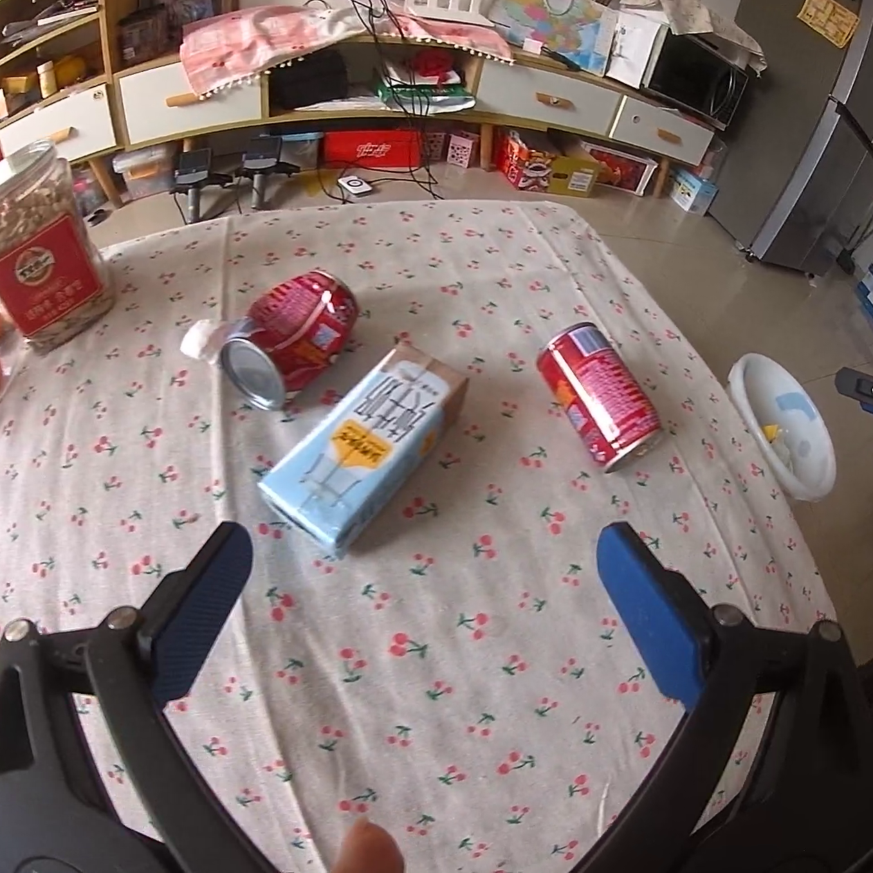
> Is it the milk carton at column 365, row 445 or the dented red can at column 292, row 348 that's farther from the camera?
The dented red can is the farther one.
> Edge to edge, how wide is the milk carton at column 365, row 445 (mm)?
Around 50mm across.
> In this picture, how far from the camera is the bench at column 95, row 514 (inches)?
About 7.4in.
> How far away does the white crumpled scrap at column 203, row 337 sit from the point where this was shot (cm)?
The white crumpled scrap at column 203, row 337 sits about 23.9cm away.
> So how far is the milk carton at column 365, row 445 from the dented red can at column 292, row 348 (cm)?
It's about 7.8cm.
